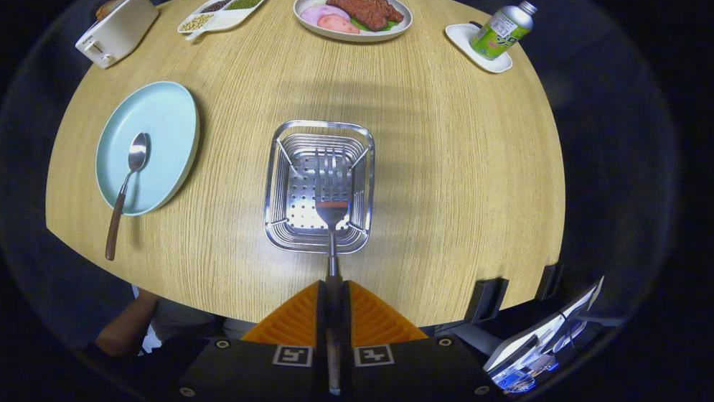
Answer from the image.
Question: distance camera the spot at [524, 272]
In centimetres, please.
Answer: 29.6 cm.

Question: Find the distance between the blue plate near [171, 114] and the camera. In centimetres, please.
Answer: 22.9 cm.

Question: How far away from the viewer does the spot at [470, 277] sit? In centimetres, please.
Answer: 28.1 cm.

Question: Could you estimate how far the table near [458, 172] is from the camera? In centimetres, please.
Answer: 28.5 cm.

